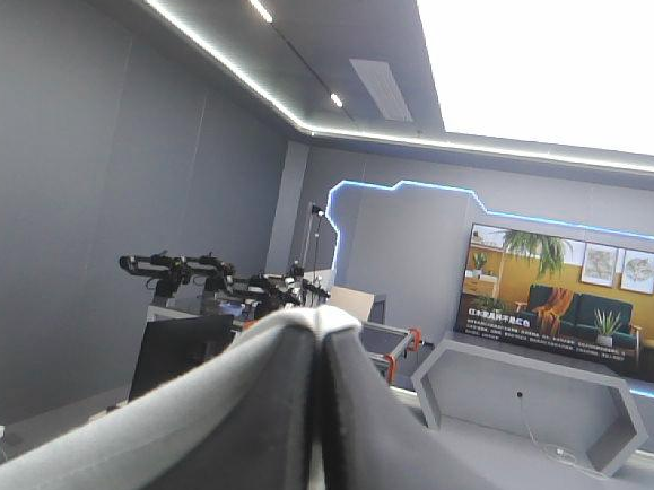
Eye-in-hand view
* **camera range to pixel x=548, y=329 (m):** 4.72
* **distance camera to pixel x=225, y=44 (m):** 3.69
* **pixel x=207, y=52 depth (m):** 3.65
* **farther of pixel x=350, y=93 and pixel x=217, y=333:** pixel x=350, y=93
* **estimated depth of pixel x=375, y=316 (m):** 5.14
